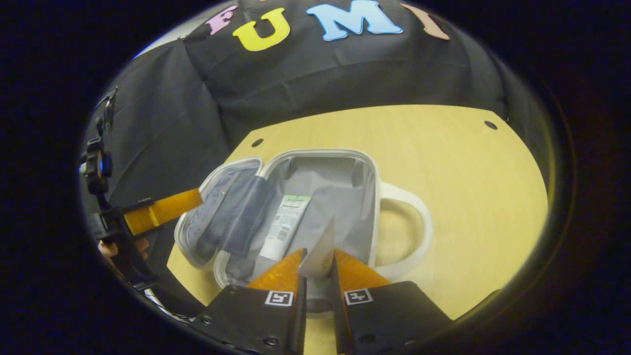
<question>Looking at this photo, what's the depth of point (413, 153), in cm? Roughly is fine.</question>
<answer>31</answer>
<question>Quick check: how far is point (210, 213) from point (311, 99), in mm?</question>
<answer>688</answer>
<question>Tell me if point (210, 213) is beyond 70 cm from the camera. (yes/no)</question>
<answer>no</answer>
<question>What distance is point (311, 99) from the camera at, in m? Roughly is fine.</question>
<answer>0.69</answer>
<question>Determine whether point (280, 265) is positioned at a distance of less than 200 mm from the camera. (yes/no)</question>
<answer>yes</answer>
